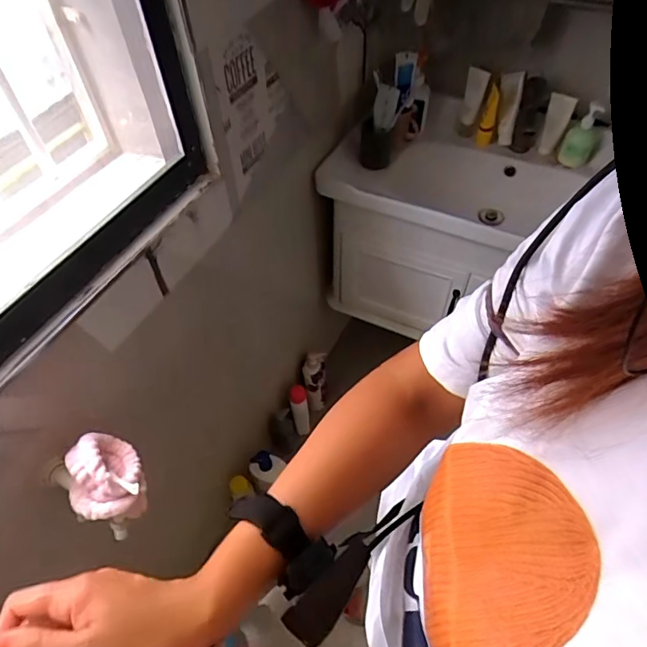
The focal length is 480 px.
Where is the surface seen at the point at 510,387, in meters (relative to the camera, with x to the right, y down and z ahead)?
(0.096, 0.033, 0.246)

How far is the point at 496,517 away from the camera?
0.251 meters

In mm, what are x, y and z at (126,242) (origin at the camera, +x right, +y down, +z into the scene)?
(-289, -119, 704)

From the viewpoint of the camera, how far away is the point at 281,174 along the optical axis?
107.6cm

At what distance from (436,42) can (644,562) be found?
4.062ft

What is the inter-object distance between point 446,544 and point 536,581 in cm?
5.0

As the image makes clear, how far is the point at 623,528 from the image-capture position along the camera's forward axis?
8.16 inches

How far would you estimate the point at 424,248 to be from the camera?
115.3cm

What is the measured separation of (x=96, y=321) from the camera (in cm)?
67.6

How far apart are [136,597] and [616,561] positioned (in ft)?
0.902

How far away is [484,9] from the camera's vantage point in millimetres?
1135

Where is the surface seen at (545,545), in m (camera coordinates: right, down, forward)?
(0.107, 0.108, 0.232)

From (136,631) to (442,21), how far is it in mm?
1279

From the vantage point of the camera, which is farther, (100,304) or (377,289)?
(377,289)

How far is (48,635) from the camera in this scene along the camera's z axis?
0.289 m

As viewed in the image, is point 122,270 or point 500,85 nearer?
point 122,270

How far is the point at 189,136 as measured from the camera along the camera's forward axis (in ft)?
2.525

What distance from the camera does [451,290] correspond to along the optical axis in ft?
3.975

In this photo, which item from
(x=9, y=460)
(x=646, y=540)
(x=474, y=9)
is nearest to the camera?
(x=646, y=540)

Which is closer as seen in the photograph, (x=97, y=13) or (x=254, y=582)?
(x=254, y=582)

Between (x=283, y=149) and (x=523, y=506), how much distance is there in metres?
0.914

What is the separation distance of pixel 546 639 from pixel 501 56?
127.3cm

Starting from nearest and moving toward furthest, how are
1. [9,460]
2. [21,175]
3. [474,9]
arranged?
[9,460] → [21,175] → [474,9]
